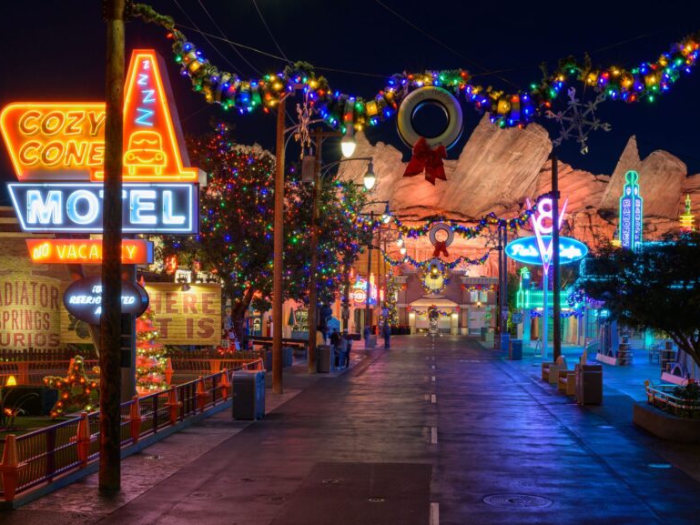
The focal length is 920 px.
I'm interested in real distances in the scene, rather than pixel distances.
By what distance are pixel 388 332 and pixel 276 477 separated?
155ft

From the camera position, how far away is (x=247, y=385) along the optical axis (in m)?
20.8

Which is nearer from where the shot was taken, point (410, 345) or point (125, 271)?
point (125, 271)

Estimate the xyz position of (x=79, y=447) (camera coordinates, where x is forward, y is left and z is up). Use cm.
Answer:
(1410, 407, -279)

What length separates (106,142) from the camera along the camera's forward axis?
13100 mm

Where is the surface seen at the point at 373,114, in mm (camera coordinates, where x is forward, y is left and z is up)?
(18059, -465, 2904)

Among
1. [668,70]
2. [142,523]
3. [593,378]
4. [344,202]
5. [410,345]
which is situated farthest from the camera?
[410,345]

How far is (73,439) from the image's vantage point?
56.4ft

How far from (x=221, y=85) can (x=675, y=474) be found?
11.5 m

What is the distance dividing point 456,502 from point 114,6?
828 centimetres

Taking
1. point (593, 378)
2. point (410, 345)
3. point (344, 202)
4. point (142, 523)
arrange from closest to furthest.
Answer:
point (142, 523), point (593, 378), point (344, 202), point (410, 345)

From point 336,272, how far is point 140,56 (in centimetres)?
2884

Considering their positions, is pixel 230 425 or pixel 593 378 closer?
pixel 230 425

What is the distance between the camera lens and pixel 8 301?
132ft

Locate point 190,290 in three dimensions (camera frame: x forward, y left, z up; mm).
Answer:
(35946, 6147, -1091)

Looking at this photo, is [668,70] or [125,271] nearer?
[668,70]

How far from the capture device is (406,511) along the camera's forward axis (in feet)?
37.9

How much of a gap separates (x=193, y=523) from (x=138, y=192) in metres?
11.3

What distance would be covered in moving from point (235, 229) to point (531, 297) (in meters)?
24.3

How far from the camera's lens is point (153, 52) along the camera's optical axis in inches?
832

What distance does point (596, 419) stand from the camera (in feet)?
71.1

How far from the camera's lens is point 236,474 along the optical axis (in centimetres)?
1429

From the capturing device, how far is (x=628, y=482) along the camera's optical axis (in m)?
13.6
